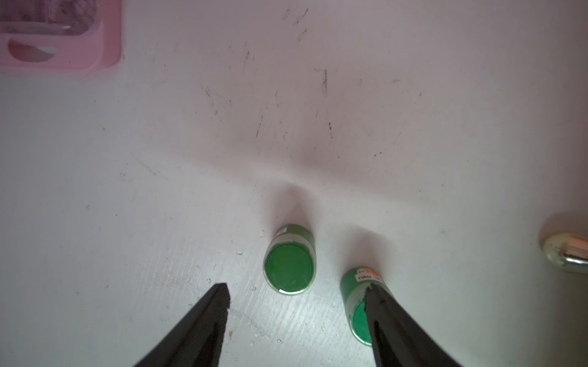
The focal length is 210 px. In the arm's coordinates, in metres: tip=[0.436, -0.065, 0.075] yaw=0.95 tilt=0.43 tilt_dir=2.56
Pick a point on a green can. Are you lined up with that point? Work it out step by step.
Green can: at (291, 256)
Where the gripper would land: (296, 264)
Gap right in the image ≈ -0.003 m
Gap up in the image ≈ 0.005 m
Image right, in the arm's axes = (cos(yaw), sin(yaw)) = (cos(0.95), sin(0.95)) = (0.582, 0.813)
Image up, in the arm's axes = (-sin(yaw), cos(yaw)) = (-0.813, 0.582)
Move = gap right * image right + gap up * image up = -0.003 * (0.582, 0.813) + 0.005 * (-0.813, 0.582) = (-0.006, 0.000) m
New position = tip + move = (0.436, -0.065) + (-0.006, 0.000) = (0.430, -0.065) m
Length of the move = sqrt((-0.006)^2 + 0.000^2) = 0.006 m
Lined up (within 0.02 m)? 0.006 < 0.02, so yes
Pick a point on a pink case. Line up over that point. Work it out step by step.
Pink case: at (88, 51)
Where the gripper would land: (296, 264)
Gap right in the image ≈ -0.145 m
Gap up in the image ≈ 0.134 m
Image right, in the arm's axes = (cos(yaw), sin(yaw)) = (cos(0.95), sin(0.95)) = (0.582, 0.813)
Image up, in the arm's axes = (-sin(yaw), cos(yaw)) = (-0.813, 0.582)
Move = gap right * image right + gap up * image up = -0.145 * (0.582, 0.813) + 0.134 * (-0.813, 0.582) = (-0.193, -0.040) m
New position = tip + move = (0.436, -0.065) + (-0.193, -0.040) = (0.243, -0.105) m
Length of the move = sqrt((-0.193)^2 + (-0.040)^2) = 0.197 m
Lined up to begin with (within 0.02 m)? 0.197 >= 0.02, so no
